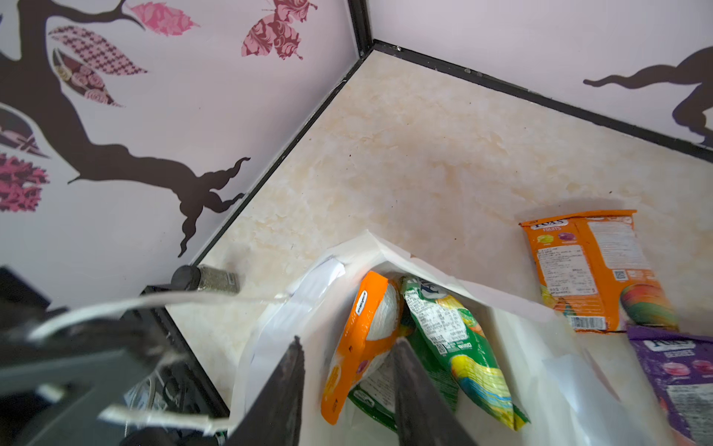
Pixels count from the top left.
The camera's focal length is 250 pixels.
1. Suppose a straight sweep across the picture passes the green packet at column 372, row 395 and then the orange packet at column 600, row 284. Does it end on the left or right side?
right
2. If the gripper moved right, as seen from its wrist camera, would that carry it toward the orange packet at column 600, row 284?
yes
